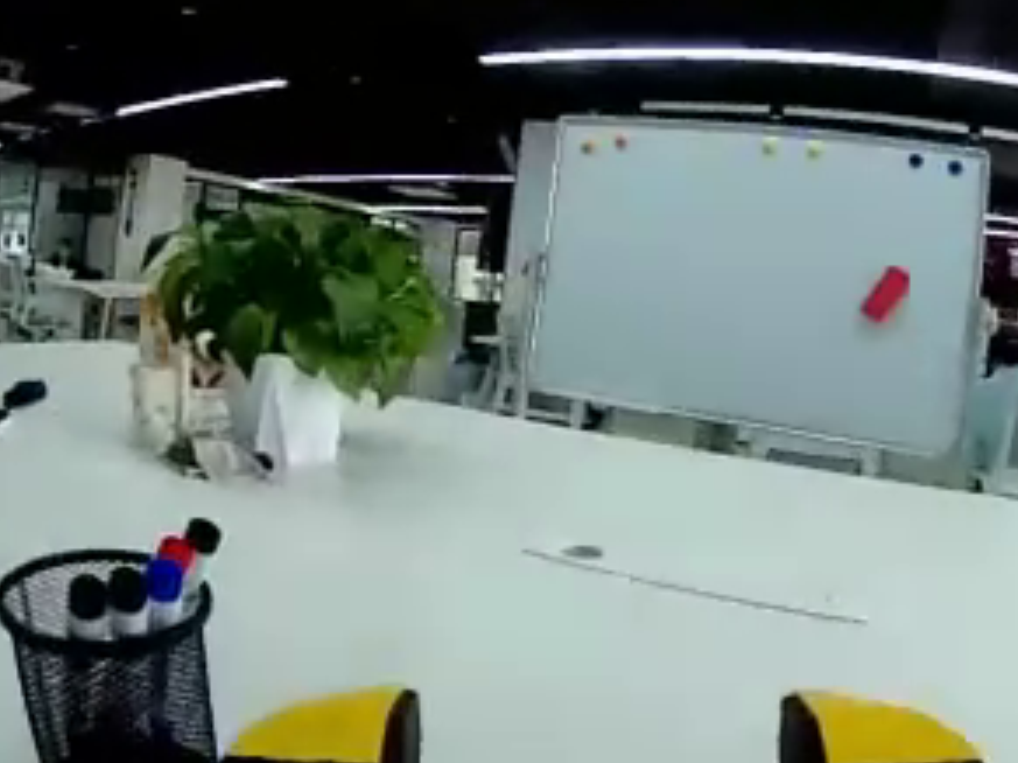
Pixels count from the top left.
<question>Would the whiteboard go between two walls 50 in apart?</question>
<answer>yes</answer>
<question>In this image, which is closer: the whiteboard or the pen holder?</question>
<answer>the pen holder</answer>
